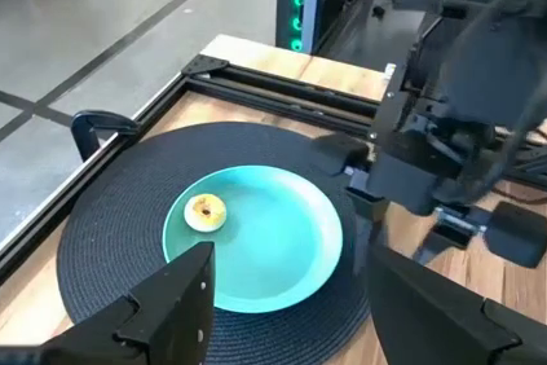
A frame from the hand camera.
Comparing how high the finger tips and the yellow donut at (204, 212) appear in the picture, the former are lower.
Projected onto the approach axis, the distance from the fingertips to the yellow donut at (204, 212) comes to 14.6 in.
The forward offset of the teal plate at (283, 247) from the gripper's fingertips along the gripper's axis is 13.4 in.
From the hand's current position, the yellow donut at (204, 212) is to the left.
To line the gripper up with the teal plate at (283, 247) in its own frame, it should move 0.6 in right and 6.8 in down.
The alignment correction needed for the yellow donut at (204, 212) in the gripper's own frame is 3.1 in left and 5.5 in down.
